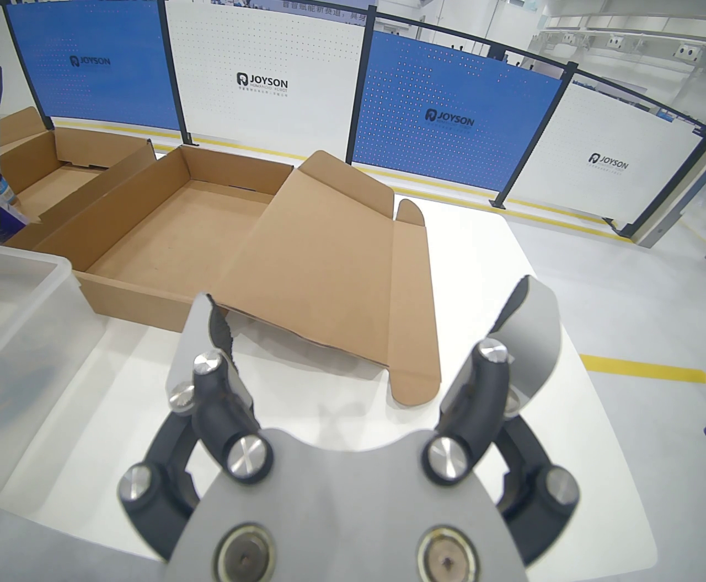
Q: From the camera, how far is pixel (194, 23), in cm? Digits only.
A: 173.3
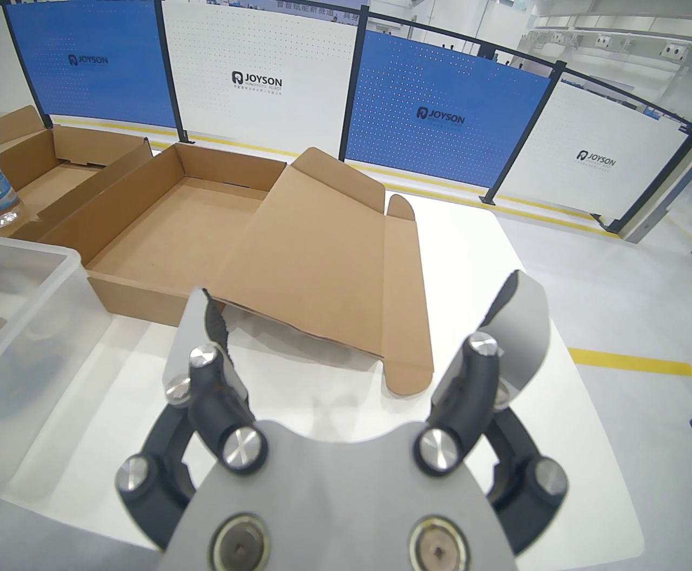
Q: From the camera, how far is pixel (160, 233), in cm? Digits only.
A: 38.6
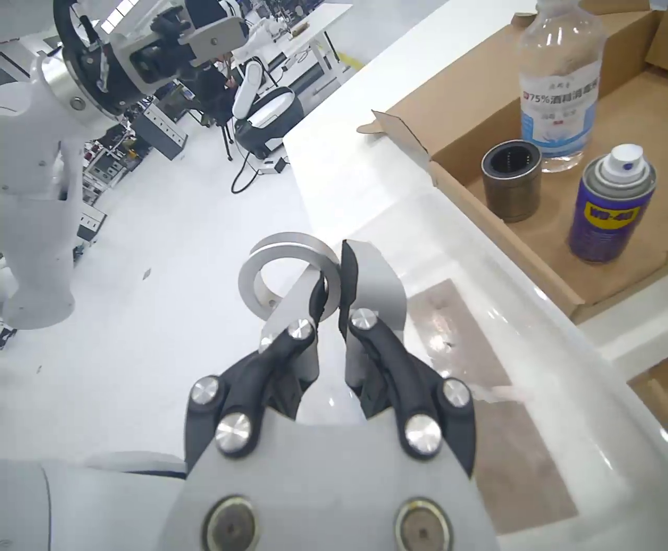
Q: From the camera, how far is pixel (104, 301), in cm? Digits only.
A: 294.0
